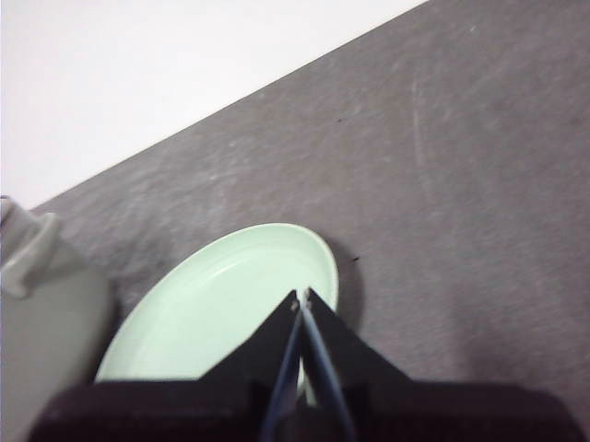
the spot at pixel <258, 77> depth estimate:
0.759 m
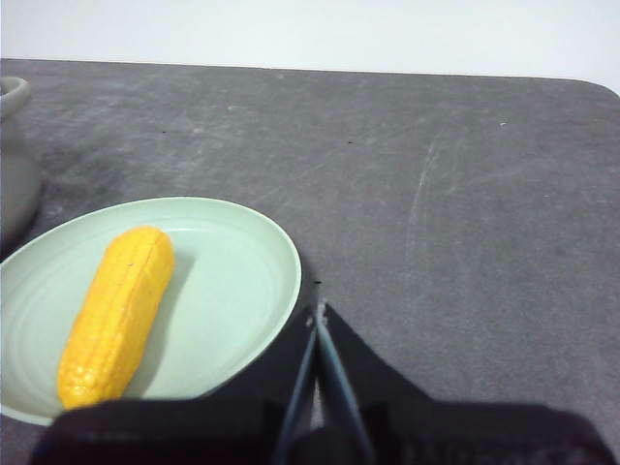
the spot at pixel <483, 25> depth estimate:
0.680 m
